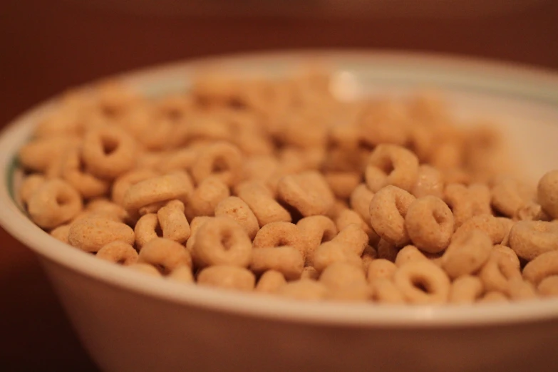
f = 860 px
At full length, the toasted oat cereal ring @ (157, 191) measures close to 1.4 centimetres.
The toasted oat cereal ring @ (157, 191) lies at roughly 16.1 centimetres from the camera.
